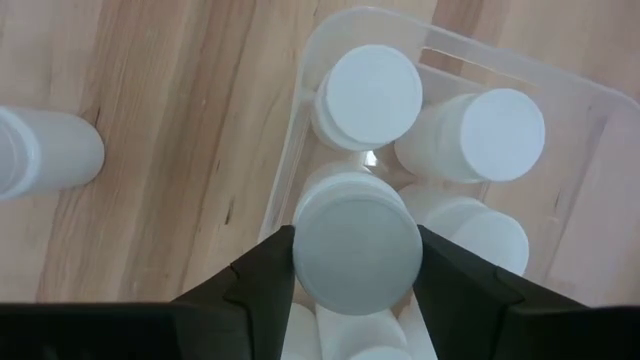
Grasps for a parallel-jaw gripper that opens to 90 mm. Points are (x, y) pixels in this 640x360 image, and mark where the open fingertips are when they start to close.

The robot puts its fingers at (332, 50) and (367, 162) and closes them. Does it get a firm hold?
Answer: Yes

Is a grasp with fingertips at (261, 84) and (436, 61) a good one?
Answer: Yes

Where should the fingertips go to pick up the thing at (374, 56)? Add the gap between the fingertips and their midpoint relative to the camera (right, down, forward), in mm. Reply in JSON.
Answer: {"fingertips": [[322, 48], [384, 163]], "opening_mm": 58, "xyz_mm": [15, -34, 146]}

